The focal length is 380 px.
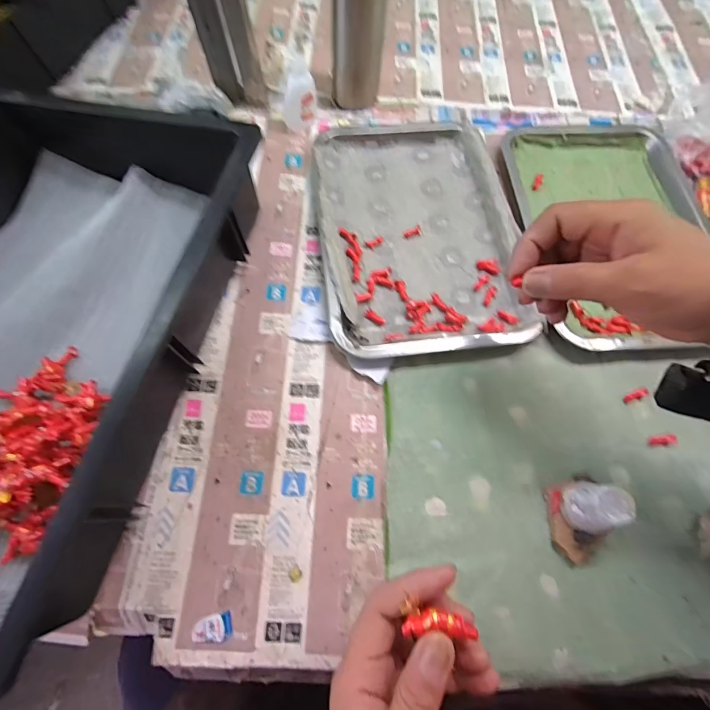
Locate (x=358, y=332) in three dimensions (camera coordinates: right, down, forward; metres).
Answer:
(0.003, -0.023, 0.376)

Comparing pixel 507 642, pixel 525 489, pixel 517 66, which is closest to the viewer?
pixel 507 642

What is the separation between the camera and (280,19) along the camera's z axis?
1.887ft

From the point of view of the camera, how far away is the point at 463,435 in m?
0.343

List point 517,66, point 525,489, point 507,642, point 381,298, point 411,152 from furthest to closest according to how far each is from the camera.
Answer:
1. point 517,66
2. point 411,152
3. point 381,298
4. point 525,489
5. point 507,642

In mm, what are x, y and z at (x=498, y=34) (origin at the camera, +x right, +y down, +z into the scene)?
(219, -490, 582)

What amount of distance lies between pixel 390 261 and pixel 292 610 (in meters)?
0.336

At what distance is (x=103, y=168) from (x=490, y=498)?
53.6cm

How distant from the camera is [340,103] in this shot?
20.12 inches

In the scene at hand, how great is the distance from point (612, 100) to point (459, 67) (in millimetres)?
216

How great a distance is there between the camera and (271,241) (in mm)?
419

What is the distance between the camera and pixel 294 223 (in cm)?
43.2

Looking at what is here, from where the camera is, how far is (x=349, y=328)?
0.368 m

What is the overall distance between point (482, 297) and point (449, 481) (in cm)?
19.2

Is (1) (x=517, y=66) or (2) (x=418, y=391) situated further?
(1) (x=517, y=66)

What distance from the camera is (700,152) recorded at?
0.462m

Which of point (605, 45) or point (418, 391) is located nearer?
point (418, 391)

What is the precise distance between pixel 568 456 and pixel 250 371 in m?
0.303

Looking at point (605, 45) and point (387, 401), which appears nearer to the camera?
point (387, 401)

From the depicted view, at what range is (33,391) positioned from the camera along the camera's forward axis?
0.338 m

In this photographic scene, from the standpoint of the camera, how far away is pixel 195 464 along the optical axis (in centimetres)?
32.6

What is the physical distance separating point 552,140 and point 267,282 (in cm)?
40.7

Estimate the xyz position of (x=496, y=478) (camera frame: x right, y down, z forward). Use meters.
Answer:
(0.124, 0.108, 0.330)
